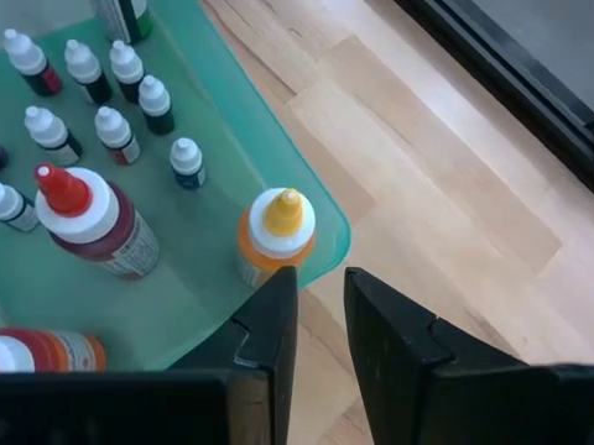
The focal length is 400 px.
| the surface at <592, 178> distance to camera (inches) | 11.9 |
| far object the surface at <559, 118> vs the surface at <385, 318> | surface at <559, 118> |
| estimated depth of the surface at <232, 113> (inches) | 11.0 |
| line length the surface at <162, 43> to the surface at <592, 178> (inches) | 13.0 |
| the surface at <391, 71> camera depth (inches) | 12.2 |
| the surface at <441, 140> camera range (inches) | 11.8 |
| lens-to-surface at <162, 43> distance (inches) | 11.2 |
